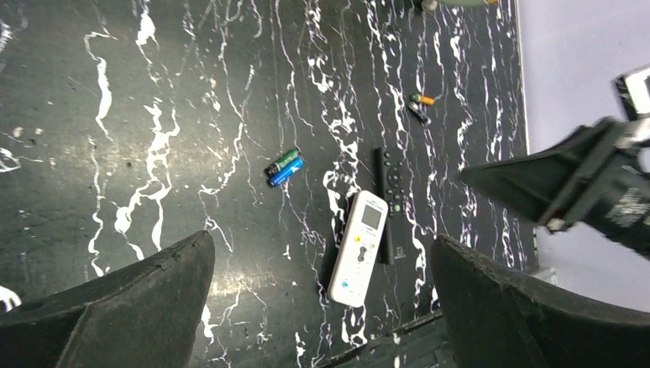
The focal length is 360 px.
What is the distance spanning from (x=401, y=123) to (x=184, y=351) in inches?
17.57

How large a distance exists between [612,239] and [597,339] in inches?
12.65

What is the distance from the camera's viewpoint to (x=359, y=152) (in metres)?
0.46

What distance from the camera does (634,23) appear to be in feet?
2.17

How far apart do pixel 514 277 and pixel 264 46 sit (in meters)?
0.35

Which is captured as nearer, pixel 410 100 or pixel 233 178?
pixel 233 178

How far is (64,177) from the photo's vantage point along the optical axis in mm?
270

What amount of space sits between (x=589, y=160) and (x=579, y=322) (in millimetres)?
270

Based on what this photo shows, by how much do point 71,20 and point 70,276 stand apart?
0.639ft

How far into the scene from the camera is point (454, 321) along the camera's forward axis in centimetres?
11.7

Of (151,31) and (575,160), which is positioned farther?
(151,31)

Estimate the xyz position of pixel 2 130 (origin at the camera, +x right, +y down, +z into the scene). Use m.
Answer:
(-0.224, -0.037, 0.251)

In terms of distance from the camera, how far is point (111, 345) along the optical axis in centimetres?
7.7

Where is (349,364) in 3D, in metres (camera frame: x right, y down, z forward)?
(0.030, 0.216, 0.429)

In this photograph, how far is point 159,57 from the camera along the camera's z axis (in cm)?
31.8

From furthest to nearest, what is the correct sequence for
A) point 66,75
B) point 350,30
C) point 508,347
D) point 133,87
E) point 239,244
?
1. point 350,30
2. point 239,244
3. point 133,87
4. point 66,75
5. point 508,347

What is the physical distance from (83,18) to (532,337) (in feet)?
1.16

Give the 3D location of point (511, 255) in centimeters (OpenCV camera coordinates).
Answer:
(35.9, 13.9, 69.2)

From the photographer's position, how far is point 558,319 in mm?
66

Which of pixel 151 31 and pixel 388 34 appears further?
pixel 388 34

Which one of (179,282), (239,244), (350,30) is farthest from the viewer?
(350,30)

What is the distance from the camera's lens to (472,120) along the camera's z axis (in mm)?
627

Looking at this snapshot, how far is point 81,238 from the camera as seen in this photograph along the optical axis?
0.28 meters
